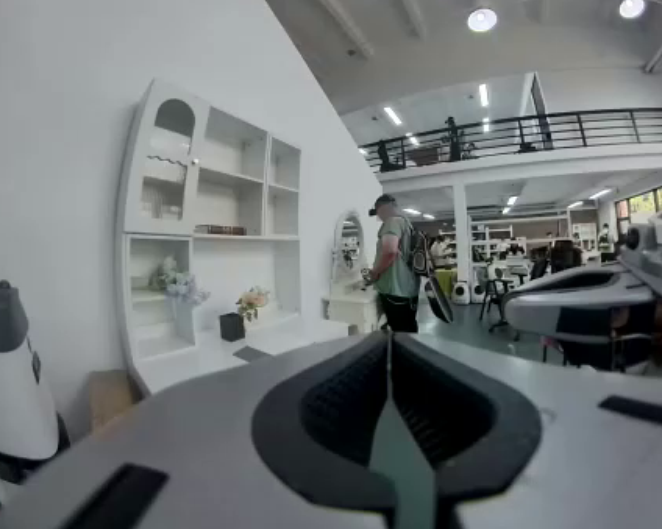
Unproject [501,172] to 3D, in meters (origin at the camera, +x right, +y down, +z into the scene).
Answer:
(3.228, -1.691, 3.484)

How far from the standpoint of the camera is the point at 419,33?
3372 millimetres

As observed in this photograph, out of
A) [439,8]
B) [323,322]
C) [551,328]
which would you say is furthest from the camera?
[439,8]

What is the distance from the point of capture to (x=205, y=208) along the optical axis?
130.3 cm

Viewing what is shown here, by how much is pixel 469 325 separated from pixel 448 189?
9.372 feet

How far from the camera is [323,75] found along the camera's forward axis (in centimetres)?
469.3

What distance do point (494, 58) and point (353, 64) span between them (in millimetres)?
3363

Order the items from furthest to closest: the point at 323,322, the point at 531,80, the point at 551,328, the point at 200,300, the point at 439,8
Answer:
the point at 531,80 → the point at 439,8 → the point at 323,322 → the point at 200,300 → the point at 551,328

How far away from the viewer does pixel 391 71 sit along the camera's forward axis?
415.6cm

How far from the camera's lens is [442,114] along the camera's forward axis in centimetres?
481.8

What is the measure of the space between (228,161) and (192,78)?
1.772 ft

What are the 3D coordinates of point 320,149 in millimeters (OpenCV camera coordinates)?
(-129, -1077, 2074)

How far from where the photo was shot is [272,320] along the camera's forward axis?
1.485 m

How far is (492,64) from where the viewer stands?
310.8 cm

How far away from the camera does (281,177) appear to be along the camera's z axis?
64.52 inches

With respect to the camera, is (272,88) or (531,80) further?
(531,80)

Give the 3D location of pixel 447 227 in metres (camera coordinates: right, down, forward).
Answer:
(2.990, -0.913, 5.545)

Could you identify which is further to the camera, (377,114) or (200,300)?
(377,114)

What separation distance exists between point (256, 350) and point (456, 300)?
13.472ft

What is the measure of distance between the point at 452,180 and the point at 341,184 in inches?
117.17

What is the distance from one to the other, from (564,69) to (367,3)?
4467mm

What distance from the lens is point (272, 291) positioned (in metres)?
1.754

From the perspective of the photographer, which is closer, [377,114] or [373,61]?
[373,61]
